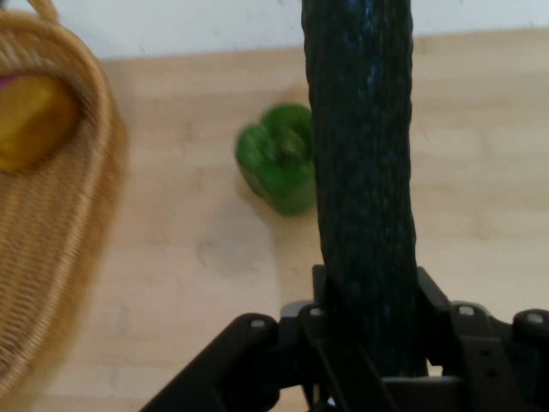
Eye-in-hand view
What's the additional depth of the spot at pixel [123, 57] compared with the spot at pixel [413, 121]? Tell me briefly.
Around 8 cm deeper.

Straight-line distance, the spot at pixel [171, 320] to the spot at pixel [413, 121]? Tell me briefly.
Around 25 cm.

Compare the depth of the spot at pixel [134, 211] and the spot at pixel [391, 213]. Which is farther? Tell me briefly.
The spot at pixel [134, 211].

